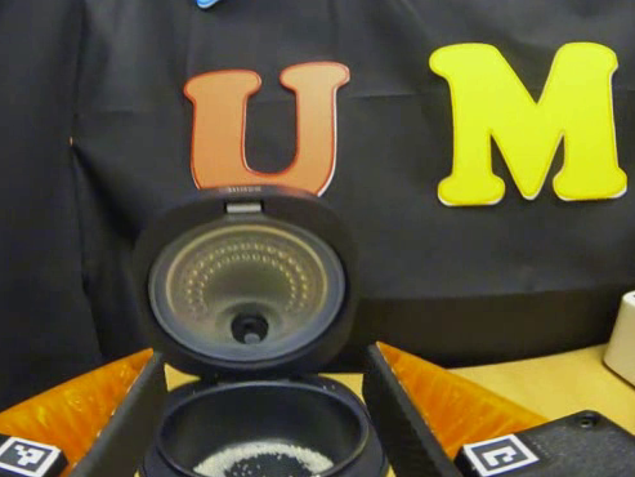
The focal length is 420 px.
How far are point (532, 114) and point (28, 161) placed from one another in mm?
923

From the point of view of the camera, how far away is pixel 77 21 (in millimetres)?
686

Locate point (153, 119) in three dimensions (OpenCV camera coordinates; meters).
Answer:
(-0.313, -0.254, 0.705)

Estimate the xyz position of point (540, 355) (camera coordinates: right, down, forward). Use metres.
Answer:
(0.433, 0.270, 0.685)

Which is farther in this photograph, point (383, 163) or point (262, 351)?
point (383, 163)

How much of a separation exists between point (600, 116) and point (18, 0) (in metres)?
1.155

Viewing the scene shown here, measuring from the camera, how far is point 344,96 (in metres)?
0.644

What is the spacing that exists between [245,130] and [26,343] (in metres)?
0.669

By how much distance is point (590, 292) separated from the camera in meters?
0.600

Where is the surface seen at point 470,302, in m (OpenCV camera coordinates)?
(0.258, 0.127, 0.650)

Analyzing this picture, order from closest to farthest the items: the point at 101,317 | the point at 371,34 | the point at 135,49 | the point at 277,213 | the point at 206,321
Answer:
the point at 277,213 < the point at 206,321 < the point at 371,34 < the point at 135,49 < the point at 101,317

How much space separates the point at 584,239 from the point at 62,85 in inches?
41.63

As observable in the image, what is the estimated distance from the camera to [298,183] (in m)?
0.676

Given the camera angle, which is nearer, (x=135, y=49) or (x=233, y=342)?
(x=233, y=342)

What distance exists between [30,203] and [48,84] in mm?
290

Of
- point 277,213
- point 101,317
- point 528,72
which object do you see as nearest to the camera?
point 277,213

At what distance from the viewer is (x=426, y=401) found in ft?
0.376

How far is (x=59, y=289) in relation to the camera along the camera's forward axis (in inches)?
28.35

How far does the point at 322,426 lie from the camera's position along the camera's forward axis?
398mm

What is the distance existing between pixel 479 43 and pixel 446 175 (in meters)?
0.253

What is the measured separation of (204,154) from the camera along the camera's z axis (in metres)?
0.695

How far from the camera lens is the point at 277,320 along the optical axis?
41.4 cm

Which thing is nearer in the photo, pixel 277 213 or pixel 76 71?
pixel 277 213
